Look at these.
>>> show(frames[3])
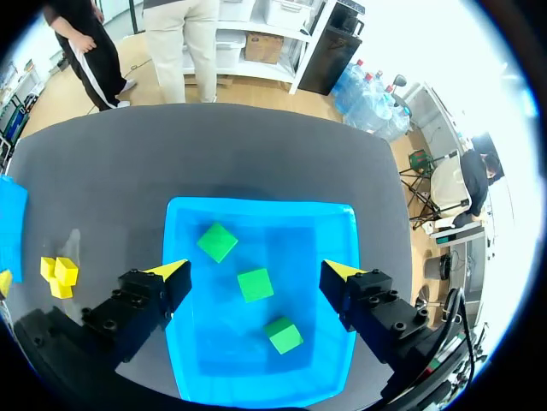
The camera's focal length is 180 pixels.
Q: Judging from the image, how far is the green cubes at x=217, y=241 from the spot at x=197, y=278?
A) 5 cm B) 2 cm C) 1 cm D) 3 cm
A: A
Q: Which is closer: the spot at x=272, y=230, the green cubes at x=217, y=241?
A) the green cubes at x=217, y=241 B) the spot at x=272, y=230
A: A
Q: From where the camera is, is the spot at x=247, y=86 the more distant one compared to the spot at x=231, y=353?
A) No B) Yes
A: B
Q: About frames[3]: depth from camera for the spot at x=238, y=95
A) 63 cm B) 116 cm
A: B
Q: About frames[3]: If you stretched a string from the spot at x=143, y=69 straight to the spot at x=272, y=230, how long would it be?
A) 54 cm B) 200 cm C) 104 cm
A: B
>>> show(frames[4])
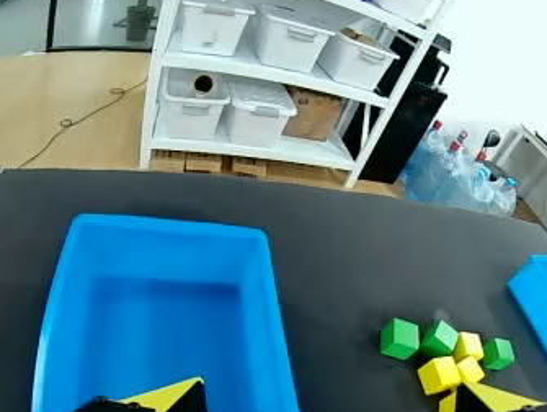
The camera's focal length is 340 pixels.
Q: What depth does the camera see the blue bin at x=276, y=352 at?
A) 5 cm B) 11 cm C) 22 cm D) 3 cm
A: C
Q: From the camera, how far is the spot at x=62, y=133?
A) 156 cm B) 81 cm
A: A
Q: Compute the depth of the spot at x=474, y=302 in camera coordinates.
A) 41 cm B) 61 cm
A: A
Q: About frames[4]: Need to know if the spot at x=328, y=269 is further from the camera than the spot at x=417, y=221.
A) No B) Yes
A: A
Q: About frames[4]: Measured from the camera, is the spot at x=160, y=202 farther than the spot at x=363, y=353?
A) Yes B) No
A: A
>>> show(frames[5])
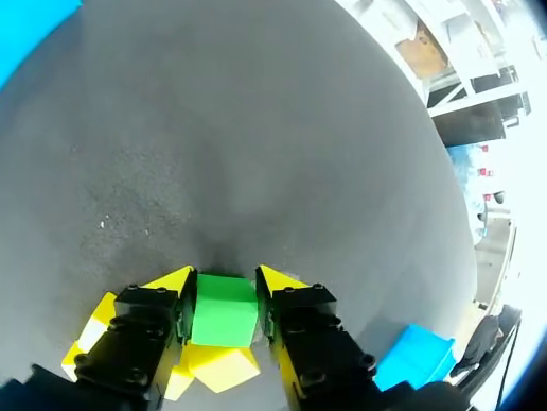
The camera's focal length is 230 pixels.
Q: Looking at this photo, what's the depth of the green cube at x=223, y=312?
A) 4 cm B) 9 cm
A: B
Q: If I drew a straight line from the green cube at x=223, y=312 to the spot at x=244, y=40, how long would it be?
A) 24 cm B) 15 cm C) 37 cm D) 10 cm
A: B
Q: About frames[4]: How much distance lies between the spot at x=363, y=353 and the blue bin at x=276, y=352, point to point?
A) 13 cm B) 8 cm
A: A
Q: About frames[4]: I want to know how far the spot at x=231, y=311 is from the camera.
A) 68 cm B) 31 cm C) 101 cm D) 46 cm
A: B
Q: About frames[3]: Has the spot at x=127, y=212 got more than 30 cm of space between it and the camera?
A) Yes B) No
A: B
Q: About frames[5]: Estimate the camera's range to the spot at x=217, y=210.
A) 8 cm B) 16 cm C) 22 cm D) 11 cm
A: D
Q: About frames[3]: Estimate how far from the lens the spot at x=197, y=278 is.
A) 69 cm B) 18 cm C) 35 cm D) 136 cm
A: B
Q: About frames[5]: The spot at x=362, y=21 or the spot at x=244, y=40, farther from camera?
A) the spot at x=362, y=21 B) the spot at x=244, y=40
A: A
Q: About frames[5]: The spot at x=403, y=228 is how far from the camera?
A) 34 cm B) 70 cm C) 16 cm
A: C
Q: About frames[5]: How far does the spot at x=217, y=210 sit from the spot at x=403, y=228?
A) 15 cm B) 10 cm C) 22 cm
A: A
